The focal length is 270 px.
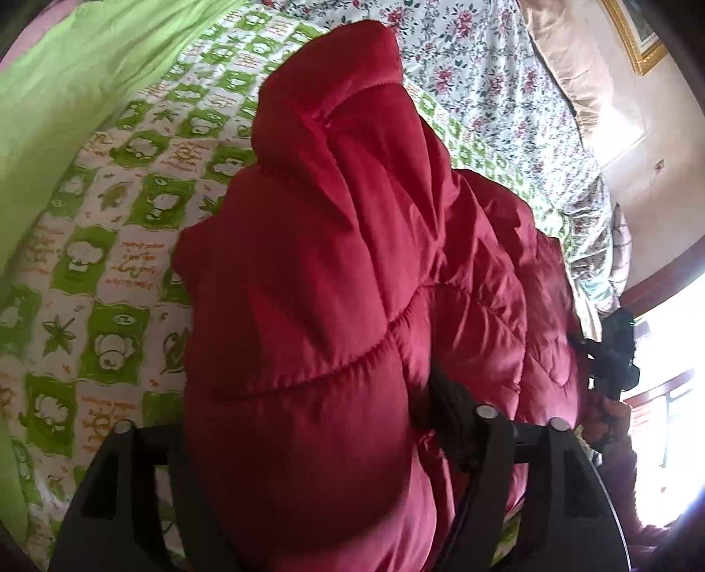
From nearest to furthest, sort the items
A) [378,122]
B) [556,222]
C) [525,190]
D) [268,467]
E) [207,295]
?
[268,467] → [207,295] → [378,122] → [525,190] → [556,222]

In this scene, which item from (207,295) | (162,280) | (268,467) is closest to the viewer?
(268,467)

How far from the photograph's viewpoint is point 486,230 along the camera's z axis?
15.7 cm

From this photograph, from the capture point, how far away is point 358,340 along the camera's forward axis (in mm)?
68

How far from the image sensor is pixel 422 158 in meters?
0.108

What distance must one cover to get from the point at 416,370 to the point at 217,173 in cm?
18.7

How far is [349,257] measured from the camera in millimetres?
70

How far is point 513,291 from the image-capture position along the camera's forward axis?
0.152m

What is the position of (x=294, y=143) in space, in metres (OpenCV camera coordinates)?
(-0.015, -0.046, 0.078)

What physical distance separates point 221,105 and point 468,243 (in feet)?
0.817

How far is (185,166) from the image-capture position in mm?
163

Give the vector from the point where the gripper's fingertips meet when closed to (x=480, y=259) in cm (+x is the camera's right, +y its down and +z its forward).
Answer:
(8.3, -5.1, 1.3)

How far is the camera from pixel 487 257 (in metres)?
0.147

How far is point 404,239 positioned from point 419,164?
43 mm

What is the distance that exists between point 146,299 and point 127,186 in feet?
0.279

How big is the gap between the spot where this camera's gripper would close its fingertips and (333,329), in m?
0.070

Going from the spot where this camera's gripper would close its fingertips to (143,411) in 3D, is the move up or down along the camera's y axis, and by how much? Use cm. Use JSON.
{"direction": "down", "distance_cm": 2.9}

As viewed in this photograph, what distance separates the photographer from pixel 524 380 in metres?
0.128

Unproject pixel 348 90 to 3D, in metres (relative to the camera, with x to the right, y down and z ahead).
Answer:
(0.004, -0.083, 0.093)

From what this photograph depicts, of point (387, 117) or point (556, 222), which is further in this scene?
point (556, 222)

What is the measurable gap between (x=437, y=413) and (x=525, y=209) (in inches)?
8.98

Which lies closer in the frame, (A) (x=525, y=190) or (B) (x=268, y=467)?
(B) (x=268, y=467)

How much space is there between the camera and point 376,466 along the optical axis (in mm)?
62

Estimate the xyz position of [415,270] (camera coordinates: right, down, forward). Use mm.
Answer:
(27, -6, 93)

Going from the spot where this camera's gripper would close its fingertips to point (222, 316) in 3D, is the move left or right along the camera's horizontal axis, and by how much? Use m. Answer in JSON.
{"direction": "left", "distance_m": 0.030}

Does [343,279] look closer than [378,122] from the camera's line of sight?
Yes

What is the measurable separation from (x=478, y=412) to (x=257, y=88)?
338mm
